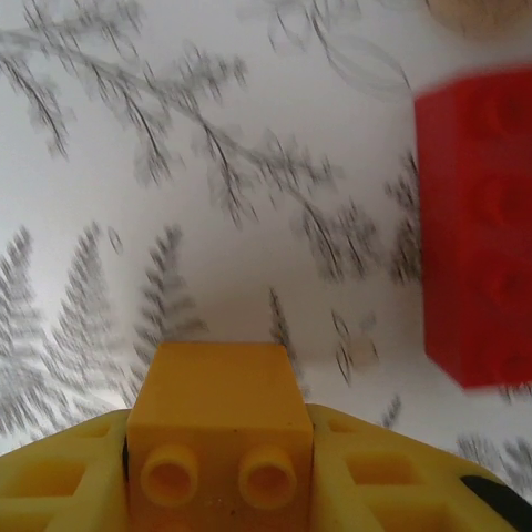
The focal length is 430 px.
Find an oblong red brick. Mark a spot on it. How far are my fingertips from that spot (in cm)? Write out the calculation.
Where the fingertips would meet: pixel (216, 430), depth: about 9.3 cm
Oblong red brick: pixel (490, 227), depth: about 8.2 cm
Ahead = object depth - fingertip depth = 8.2 - 9.3 = -1.1 cm
Right of the fingertips: about 5.2 cm
Down from the fingertips: about -4.3 cm
Total distance = sqrt(ahead^2 + right^2 + down^2) = sqrt((-1.1)^2 + 5.2^2 + (-4.3)^2) = 6.8 cm
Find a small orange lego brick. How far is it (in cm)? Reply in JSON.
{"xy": [218, 412], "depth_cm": 7.7}
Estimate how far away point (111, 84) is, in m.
0.099
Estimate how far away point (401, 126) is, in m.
0.098
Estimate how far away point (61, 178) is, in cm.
10.4
